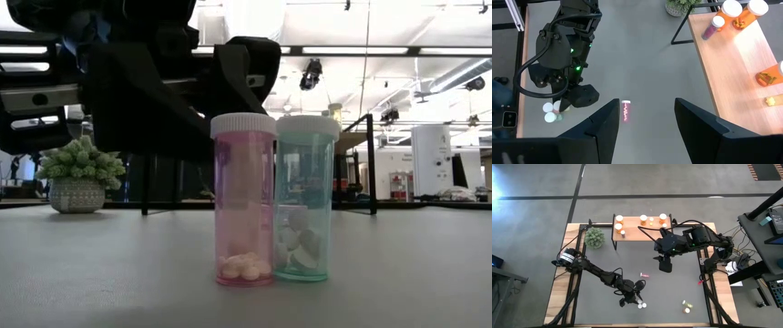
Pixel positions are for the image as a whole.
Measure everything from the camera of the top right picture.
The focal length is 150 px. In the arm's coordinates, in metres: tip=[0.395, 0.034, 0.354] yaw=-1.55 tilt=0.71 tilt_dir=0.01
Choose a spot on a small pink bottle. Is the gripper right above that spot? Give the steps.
Small pink bottle: pixel (626, 110)
Where the gripper would land: (638, 128)
Error right in the picture: about -0.038 m
Error up in the picture: about 0.052 m
Picture right, in the arm's axes = (cos(yaw), sin(yaw)) = (cos(-1.55), sin(-1.55)) = (0.021, -1.000)
Picture up, in the arm's axes = (-sin(yaw), cos(yaw)) = (1.000, 0.021)
Move = error right * picture right + error up * picture up = -0.038 * (0.021, -1.000) + 0.052 * (1.000, 0.021) = (0.051, 0.039) m
New position = tip + move = (0.395, 0.034) + (0.051, 0.039) = (0.446, 0.073) m
Length of the move = sqrt(0.051^2 + 0.039^2) = 0.064 m
Lined up (within 0.02 m)? 0.064 >= 0.02, so no
